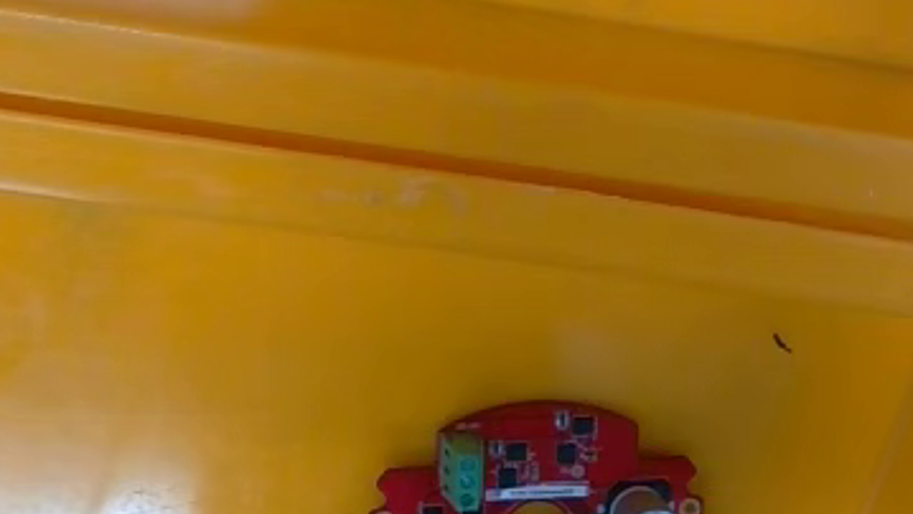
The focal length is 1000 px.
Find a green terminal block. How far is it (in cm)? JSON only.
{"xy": [461, 472], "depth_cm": 26.1}
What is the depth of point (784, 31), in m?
0.234
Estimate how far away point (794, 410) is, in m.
0.270
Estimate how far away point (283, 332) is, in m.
0.257
